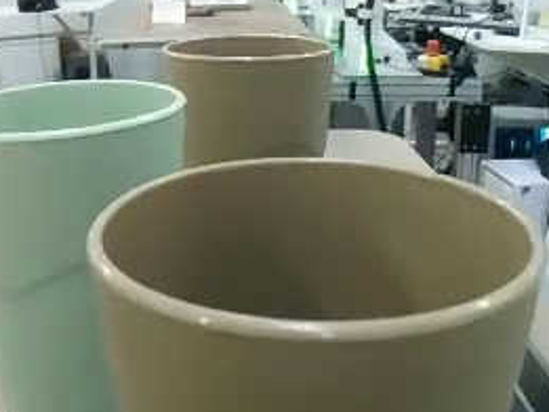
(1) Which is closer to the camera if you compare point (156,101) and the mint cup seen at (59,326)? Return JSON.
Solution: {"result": "mint cup seen at (59,326)"}
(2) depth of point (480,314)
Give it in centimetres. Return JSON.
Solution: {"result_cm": 11.2}
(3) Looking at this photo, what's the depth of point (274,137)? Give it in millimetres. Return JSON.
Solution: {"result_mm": 354}
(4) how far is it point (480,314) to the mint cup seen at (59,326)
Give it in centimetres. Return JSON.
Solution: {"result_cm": 15.9}
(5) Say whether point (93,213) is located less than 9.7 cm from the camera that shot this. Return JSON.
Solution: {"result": false}
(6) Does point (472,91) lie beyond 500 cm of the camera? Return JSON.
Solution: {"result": false}
